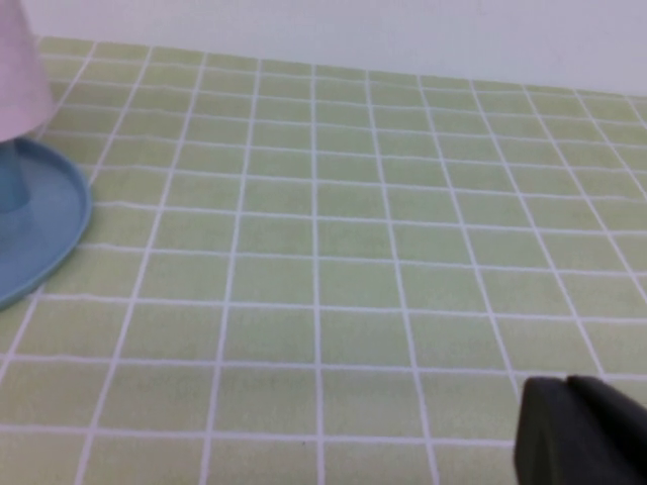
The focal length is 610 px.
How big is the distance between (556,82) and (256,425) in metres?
0.476

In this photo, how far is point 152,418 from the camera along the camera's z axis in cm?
27.9

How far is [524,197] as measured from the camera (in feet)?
1.488

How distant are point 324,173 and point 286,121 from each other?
77 mm

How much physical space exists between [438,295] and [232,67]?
0.319 metres

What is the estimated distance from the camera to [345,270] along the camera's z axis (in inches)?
14.64

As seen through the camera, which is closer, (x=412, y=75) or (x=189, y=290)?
(x=189, y=290)

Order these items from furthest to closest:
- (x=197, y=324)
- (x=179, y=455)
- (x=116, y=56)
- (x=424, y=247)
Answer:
(x=116, y=56) > (x=424, y=247) > (x=197, y=324) > (x=179, y=455)

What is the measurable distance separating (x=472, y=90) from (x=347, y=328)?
0.338m

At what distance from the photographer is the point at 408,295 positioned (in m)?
0.361

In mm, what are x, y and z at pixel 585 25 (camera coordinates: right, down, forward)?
(243, -204, 556)

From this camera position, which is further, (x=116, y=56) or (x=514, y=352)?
(x=116, y=56)

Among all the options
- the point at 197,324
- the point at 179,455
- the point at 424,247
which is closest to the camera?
the point at 179,455

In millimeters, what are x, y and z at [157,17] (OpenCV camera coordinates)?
(-143, -211, 556)

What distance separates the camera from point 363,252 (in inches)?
15.23

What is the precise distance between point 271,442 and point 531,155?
340 mm

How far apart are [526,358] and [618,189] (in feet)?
0.700

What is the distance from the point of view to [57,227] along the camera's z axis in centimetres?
36.7

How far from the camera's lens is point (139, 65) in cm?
54.7

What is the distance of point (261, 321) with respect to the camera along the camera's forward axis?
332mm

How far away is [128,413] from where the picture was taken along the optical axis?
0.917ft

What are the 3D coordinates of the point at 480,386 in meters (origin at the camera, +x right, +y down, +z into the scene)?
(0.084, 0.070, 0.315)
